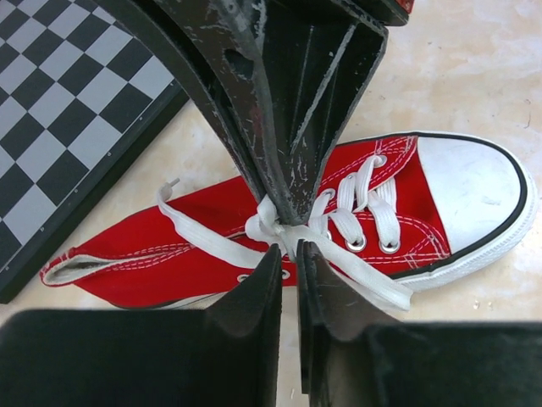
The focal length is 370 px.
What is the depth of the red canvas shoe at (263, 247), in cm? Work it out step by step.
Real size ≈ 23.2 cm
Edges: (75, 284), (535, 195)
Apparent size = √((535 - 75)² + (284 - 195)²) = 469 px
Distance from the camera = focal length × real size / apparent size = 370 × 23.2 / 469 = 18.3 cm
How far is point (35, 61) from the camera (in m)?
0.340
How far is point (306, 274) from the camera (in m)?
0.108
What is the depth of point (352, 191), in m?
0.187
